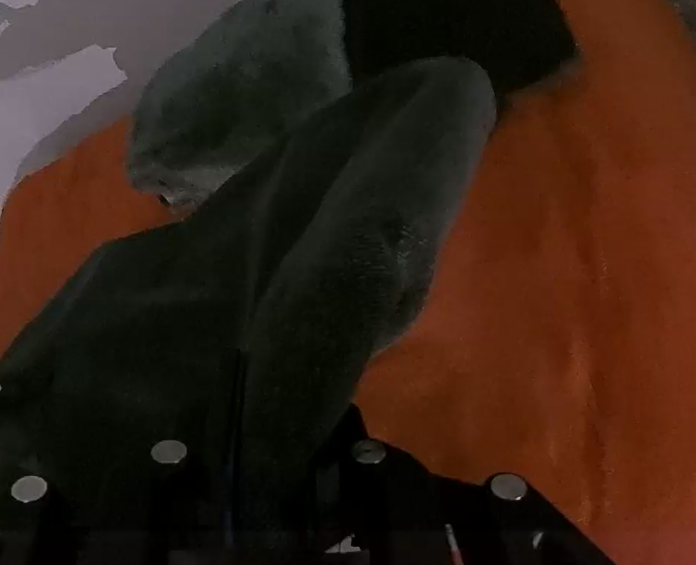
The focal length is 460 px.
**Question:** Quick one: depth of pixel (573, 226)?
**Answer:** Around 13.6 in.

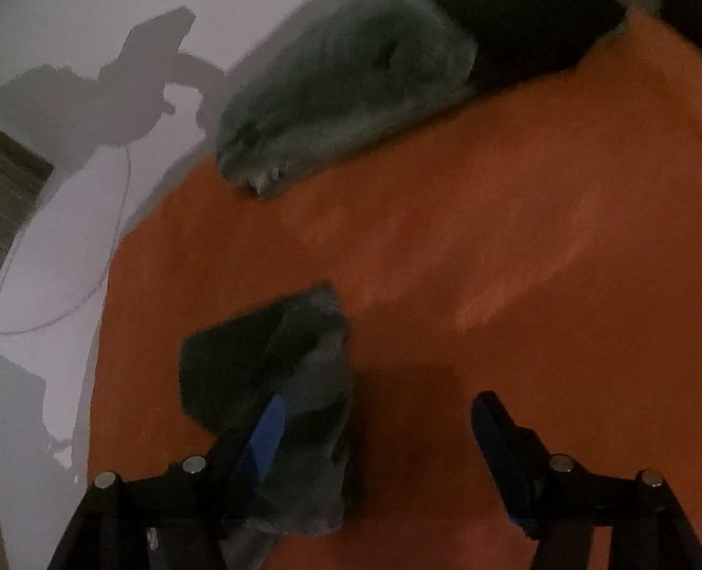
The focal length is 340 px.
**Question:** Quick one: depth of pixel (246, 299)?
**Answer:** Around 17.0 in.

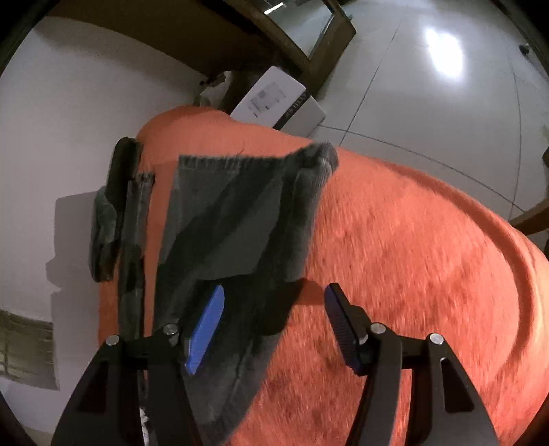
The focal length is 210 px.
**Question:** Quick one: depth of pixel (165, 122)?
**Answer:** Around 21.1 in.

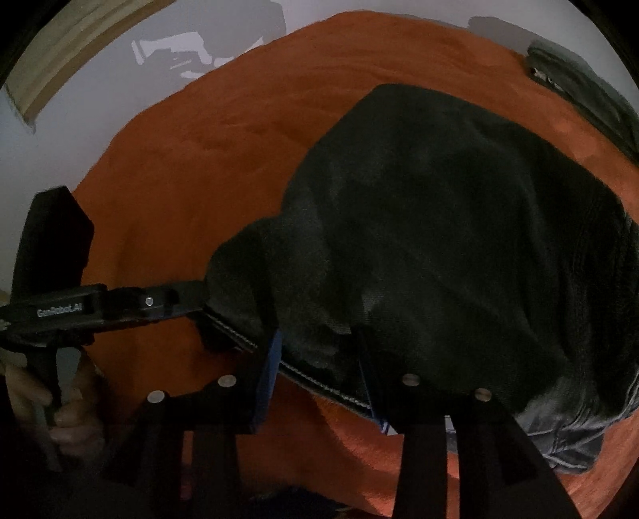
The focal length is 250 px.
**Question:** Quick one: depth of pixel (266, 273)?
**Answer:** Around 5.7 in.

